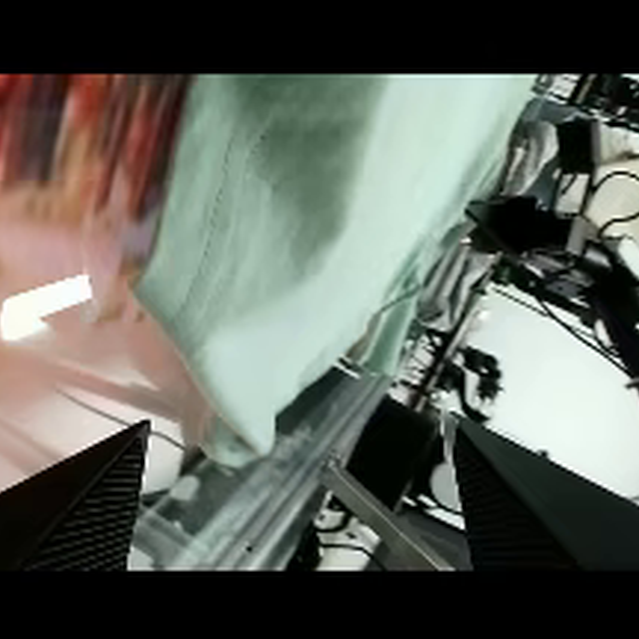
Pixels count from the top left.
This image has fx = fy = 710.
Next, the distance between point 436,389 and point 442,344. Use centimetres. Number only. 17.9
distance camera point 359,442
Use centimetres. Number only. 77.6
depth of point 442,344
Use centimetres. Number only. 286.2
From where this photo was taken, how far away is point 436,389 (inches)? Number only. 112.6
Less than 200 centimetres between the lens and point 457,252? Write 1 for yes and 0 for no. 1
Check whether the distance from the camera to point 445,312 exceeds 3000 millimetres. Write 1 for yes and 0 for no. 0
